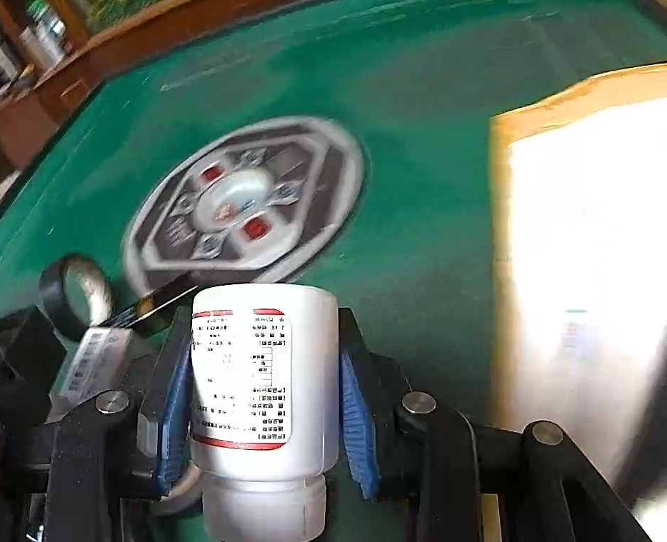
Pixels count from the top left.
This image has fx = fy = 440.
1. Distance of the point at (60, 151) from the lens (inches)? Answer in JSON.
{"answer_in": 20.2}
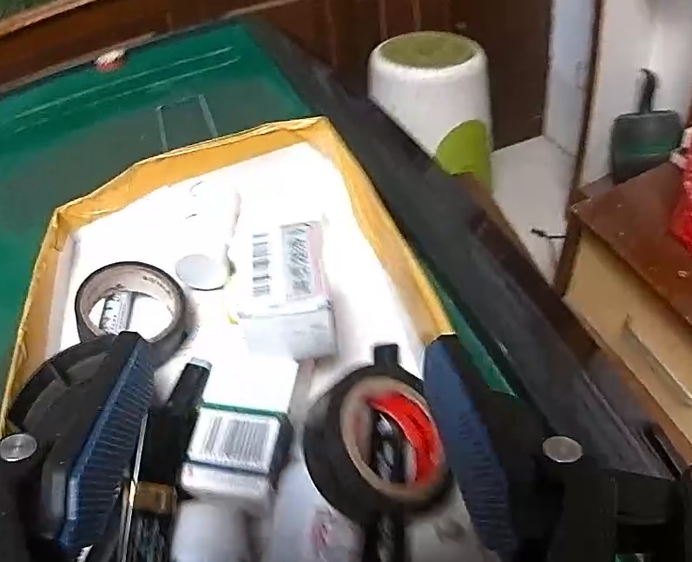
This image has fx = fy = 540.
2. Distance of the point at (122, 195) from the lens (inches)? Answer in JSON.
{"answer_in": 12.2}
